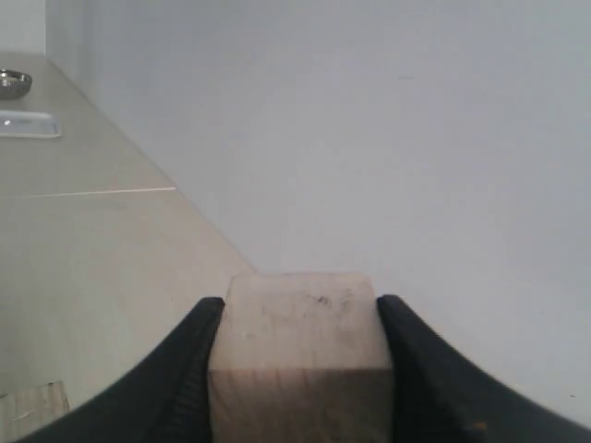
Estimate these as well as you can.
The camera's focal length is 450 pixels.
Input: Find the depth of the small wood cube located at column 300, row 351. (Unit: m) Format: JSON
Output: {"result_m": 0.089}
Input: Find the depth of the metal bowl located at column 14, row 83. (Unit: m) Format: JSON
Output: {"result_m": 1.261}
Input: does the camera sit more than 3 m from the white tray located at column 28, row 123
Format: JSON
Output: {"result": false}
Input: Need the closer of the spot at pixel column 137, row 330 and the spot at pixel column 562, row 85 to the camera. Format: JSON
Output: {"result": "spot at pixel column 562, row 85"}
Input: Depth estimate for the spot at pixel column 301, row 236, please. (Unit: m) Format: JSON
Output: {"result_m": 0.623}
